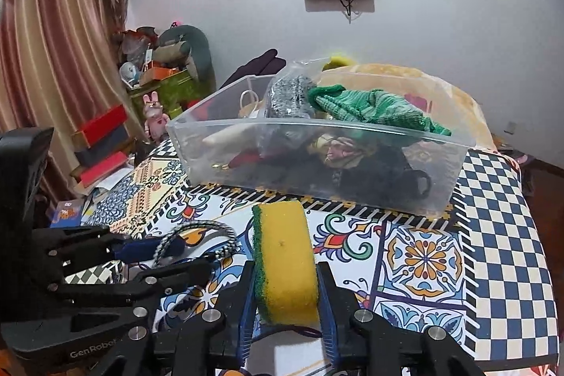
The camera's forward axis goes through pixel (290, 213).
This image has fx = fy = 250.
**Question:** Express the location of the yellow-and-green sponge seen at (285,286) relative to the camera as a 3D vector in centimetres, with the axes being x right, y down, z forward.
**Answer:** 0.1, 3.3, 10.3

